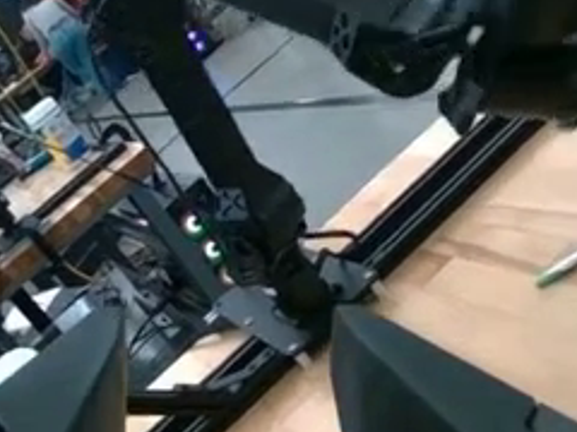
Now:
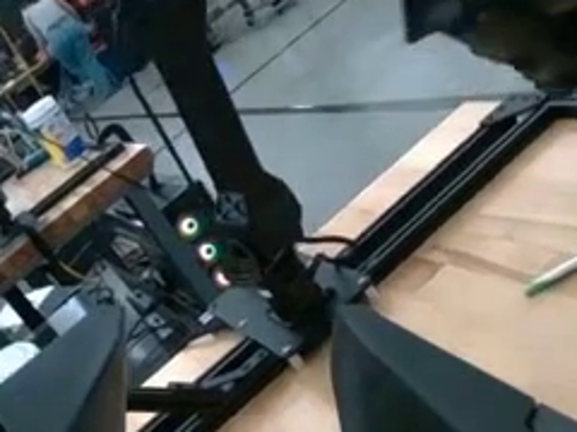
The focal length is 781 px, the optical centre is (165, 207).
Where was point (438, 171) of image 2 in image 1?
[442, 163]
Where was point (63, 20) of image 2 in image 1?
[64, 21]
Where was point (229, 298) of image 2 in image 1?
[234, 297]
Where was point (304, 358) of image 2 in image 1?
[311, 356]
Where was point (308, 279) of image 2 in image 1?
[314, 275]
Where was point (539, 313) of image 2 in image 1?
[550, 304]
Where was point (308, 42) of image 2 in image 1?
hidden
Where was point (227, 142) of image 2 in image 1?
[226, 139]
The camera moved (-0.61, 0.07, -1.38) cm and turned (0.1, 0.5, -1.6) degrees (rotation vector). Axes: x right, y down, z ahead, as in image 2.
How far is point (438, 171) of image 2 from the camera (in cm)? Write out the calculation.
In image 1: (442, 163)
Lens distortion: small
Without the rotation = (442, 163) rotated by (-0.1, -0.5, 1.6) degrees = (435, 172)
Shift in x = 435 - 438 = -3 px, too small to triangulate
Depth: about 91.1 cm
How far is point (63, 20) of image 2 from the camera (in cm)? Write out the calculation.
In image 1: (64, 21)
Lens distortion: small
Without the rotation = (64, 21) rotated by (-0.1, -0.5, 1.6) degrees = (62, 19)
Shift in x = 62 - 63 = -1 px, too small to triangulate
Depth: about 546.5 cm
